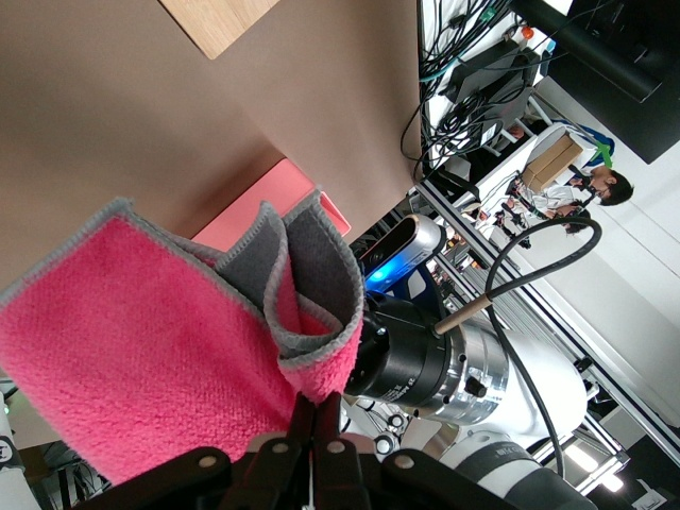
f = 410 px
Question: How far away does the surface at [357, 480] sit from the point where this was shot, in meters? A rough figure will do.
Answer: 0.10 meters

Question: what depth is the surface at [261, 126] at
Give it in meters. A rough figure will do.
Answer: 0.67 meters

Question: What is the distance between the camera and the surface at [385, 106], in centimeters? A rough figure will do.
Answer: 88 centimeters

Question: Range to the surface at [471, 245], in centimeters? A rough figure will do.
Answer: 133 centimeters

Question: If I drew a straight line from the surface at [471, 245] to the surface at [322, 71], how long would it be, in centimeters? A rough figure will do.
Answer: 84 centimeters

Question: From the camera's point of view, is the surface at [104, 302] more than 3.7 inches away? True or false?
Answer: True

